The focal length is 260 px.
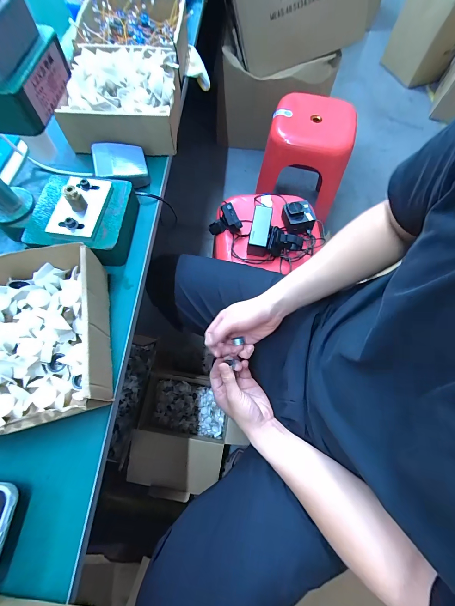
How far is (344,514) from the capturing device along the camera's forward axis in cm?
34.0

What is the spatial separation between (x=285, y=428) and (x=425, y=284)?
318 mm

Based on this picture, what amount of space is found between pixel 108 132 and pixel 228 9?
1.134m

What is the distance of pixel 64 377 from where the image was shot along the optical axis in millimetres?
318

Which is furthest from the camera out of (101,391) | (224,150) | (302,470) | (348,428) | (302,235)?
(224,150)

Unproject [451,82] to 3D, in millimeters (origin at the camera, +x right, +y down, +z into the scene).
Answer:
(1166, -1144, 1369)

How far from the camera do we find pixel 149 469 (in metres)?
0.775

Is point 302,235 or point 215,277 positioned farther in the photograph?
point 302,235

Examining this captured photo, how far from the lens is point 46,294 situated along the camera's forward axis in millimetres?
336

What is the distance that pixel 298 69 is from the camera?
1.113 m

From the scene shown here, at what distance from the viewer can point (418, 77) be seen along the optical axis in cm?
162.1

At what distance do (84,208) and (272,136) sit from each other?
791 mm

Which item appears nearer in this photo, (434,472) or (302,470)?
(434,472)

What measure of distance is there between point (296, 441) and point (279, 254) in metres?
0.458

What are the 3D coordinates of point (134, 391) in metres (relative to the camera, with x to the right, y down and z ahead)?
(-0.305, 0.293, 0.868)

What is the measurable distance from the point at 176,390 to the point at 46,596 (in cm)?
68.8

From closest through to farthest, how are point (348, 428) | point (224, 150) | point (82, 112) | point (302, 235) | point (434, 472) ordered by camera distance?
point (434, 472) → point (348, 428) → point (82, 112) → point (302, 235) → point (224, 150)

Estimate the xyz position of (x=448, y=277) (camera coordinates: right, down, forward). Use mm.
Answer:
(181, -21, 216)

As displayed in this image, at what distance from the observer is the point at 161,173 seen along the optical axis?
508 millimetres

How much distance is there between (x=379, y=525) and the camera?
31.9 cm

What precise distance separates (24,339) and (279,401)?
386mm

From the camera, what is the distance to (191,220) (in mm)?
1481

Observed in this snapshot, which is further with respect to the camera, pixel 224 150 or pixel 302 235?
pixel 224 150
